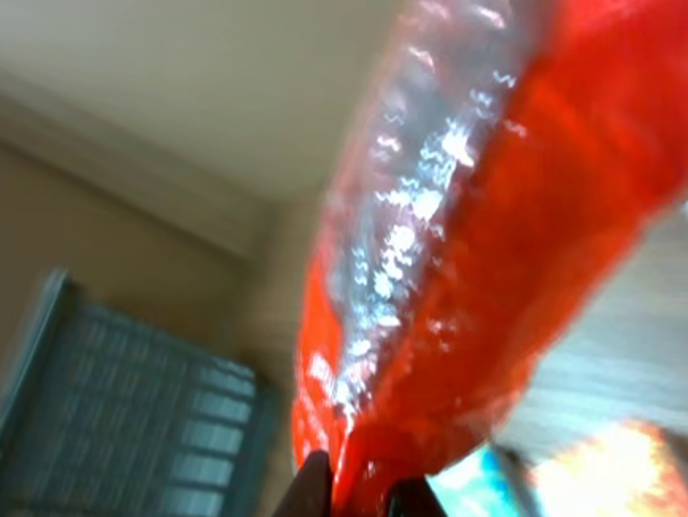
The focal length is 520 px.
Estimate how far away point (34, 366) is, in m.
0.470
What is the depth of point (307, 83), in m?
0.537
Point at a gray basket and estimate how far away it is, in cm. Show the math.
Pixel: (115, 487)
Edges: (0, 409), (253, 507)
Span in pixels = √((253 − 0)² + (507 − 409)²) = 271 px
Real span ≈ 28.4 cm
Distance = focal length × real span / span in pixels = 520 × 28.4 / 271 = 54.5 cm
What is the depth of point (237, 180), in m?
0.874
